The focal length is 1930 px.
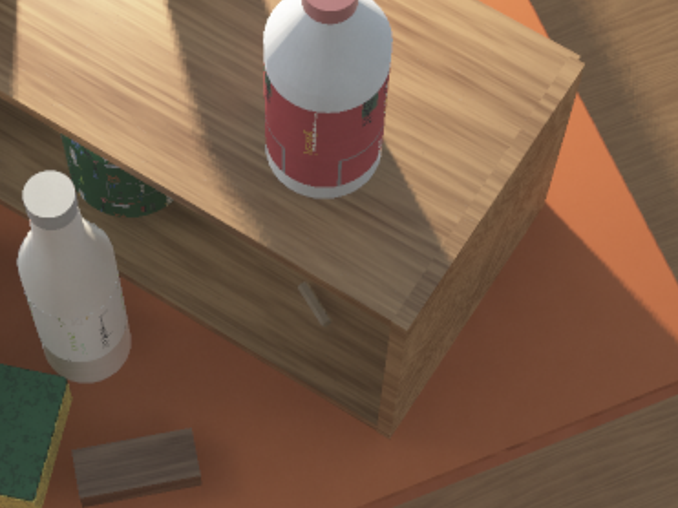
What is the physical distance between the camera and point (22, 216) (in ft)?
4.433

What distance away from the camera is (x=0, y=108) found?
137.6 cm

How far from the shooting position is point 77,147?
126.7cm

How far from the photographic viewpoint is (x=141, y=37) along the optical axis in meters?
1.189

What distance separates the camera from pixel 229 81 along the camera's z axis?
117.8 cm

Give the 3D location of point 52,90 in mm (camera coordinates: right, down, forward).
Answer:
(-174, -99, 1172)

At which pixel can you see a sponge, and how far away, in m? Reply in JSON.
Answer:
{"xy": [11, 437], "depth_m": 1.246}

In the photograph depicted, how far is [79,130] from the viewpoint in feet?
3.812

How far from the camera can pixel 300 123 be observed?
3.503ft

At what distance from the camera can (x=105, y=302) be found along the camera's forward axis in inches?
47.35

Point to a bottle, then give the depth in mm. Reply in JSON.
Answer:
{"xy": [72, 284], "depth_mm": 1166}
